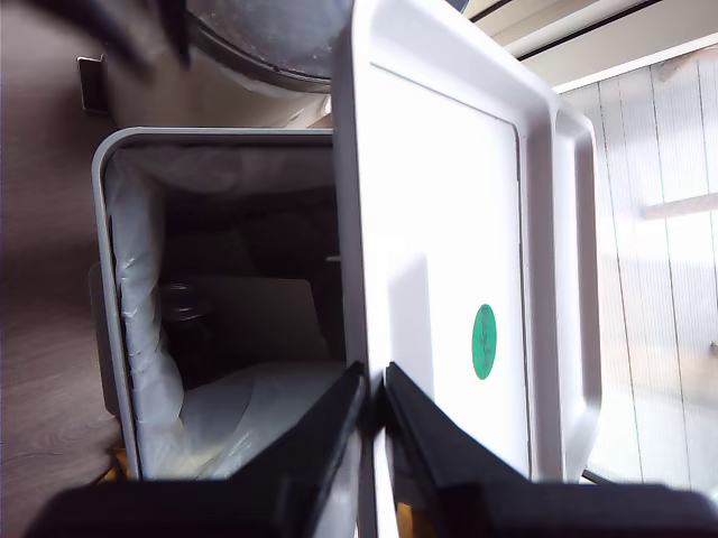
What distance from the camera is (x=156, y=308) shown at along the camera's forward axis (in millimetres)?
353

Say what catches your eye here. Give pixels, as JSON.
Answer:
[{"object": "can", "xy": [183, 304]}]

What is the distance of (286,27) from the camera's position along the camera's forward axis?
347 millimetres

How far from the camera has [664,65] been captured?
20.52 inches

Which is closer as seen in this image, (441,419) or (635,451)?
(441,419)

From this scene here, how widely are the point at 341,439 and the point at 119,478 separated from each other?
0.984 m

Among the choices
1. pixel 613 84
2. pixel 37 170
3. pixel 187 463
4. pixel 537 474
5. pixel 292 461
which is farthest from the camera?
pixel 37 170

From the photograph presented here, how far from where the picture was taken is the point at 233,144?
1.016 feet

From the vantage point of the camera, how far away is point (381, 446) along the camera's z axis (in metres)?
0.121

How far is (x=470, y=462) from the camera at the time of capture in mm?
83

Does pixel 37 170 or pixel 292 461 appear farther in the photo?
pixel 37 170

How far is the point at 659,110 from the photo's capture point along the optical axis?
0.549 metres

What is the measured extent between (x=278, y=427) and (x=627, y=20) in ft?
1.567

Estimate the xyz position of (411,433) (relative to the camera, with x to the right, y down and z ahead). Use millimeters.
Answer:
(8, 30, 93)

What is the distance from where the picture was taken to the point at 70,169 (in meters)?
0.849

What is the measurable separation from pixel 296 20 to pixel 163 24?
0.086m

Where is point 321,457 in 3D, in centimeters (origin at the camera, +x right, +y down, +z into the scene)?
(-0.7, 3.1, 8.4)

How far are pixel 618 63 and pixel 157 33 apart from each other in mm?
432
